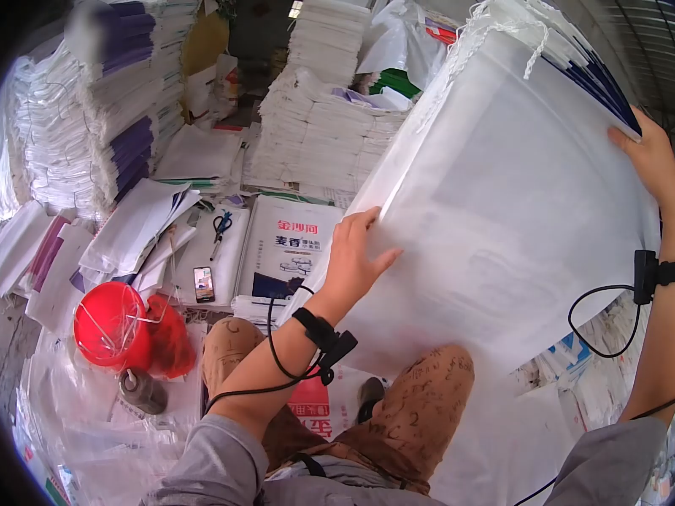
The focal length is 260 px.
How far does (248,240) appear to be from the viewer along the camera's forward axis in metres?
1.158

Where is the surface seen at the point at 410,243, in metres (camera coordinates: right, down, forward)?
(0.120, -0.016, 0.417)

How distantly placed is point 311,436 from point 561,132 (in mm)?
645

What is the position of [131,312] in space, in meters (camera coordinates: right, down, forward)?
(-0.677, 0.189, 0.634)

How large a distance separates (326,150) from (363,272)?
1423mm

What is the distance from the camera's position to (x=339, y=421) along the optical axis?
767 millimetres

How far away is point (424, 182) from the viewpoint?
0.329 meters

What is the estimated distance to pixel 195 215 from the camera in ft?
3.698

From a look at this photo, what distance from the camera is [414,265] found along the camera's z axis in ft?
1.480

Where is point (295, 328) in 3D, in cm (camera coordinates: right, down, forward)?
(-6.1, 10.5, 35.3)

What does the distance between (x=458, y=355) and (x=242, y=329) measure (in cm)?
42.7

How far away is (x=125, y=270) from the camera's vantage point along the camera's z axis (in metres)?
0.774

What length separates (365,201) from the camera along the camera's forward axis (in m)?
0.418

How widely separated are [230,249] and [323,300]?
82.9 cm

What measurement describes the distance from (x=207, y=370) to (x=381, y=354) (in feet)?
1.503

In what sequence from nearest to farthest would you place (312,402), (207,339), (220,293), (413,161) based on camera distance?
(413,161) < (207,339) < (312,402) < (220,293)

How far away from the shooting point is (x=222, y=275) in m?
0.967

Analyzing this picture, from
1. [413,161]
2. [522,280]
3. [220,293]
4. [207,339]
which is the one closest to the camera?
[413,161]

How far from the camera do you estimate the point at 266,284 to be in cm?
108.6

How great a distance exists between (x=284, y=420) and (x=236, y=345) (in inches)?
6.84

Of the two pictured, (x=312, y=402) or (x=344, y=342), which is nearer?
(x=344, y=342)

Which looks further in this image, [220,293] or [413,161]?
[220,293]
